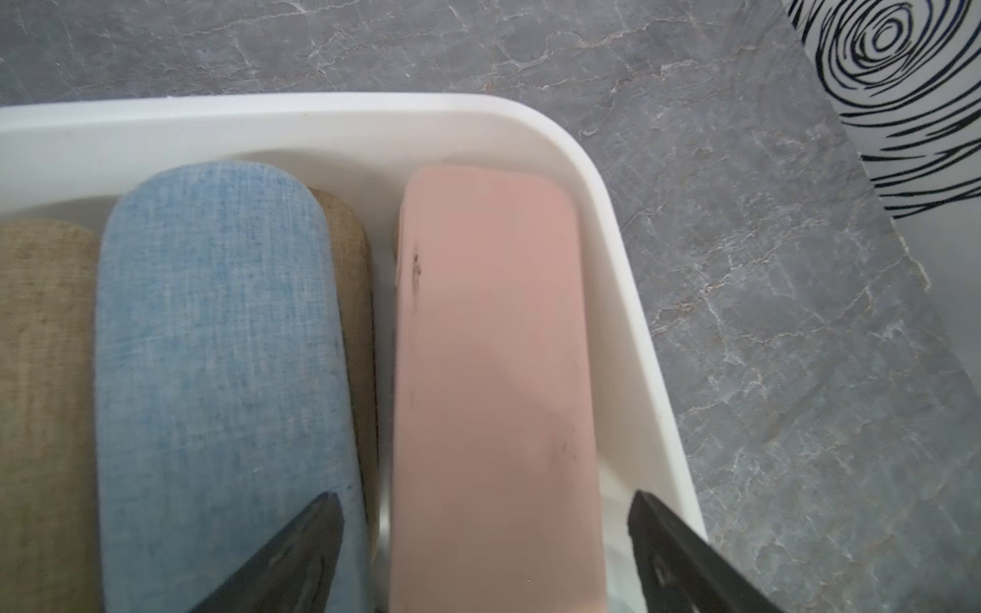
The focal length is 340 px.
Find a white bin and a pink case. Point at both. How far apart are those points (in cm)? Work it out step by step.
White bin: pixel (79, 151), depth ≈ 11.4 cm
Pink case: pixel (495, 481), depth ≈ 10.6 cm
Gap across the image ≈ 17.0 cm
Depth gap = 11.4 − 10.6 = 0.8 cm
Distance = √(gap across the image² + depth gap²) = √(17.0² + 0.8²) = 17.0 cm
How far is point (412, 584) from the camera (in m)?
0.099
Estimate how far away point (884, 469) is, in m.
0.221
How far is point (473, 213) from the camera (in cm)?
12.4
